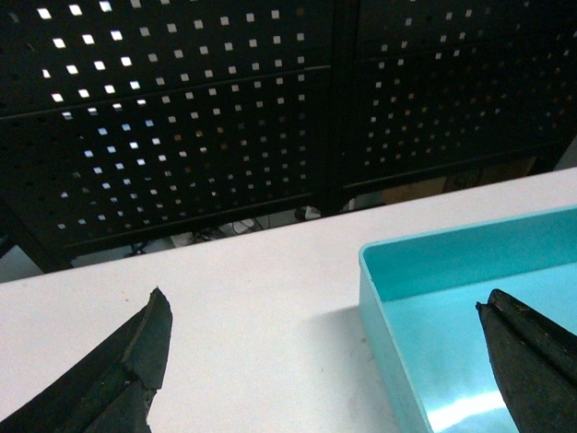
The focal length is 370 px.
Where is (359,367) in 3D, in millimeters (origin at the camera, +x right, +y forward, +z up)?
(68, 355, -145)

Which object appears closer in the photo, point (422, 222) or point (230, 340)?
point (230, 340)

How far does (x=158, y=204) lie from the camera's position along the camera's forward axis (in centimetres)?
72.4

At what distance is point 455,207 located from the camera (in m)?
0.509

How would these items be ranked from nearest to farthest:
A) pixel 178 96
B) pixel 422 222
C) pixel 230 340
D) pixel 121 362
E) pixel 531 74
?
pixel 121 362 → pixel 230 340 → pixel 422 222 → pixel 178 96 → pixel 531 74

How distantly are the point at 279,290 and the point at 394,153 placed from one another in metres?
0.492

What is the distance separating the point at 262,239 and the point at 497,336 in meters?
0.395

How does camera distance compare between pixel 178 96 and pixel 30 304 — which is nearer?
pixel 30 304

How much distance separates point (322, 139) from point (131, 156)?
1.118ft

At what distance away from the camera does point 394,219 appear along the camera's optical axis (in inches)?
19.53

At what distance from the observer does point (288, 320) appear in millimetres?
392

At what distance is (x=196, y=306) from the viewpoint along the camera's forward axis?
0.407 m

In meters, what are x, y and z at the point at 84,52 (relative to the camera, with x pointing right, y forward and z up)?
(-0.277, 0.519, 0.224)

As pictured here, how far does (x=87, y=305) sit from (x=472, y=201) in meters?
0.505

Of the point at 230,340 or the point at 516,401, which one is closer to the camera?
the point at 516,401

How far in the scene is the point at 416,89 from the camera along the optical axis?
2.286ft

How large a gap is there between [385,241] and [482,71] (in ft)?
1.830

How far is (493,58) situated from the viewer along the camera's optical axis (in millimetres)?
695

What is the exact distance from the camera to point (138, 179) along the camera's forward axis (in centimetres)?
67.3

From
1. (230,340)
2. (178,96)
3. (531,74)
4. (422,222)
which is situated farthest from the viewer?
(531,74)

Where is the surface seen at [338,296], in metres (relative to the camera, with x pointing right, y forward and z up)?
(0.055, 0.410, -0.088)

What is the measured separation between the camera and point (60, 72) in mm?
529

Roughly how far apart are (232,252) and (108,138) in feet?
1.034
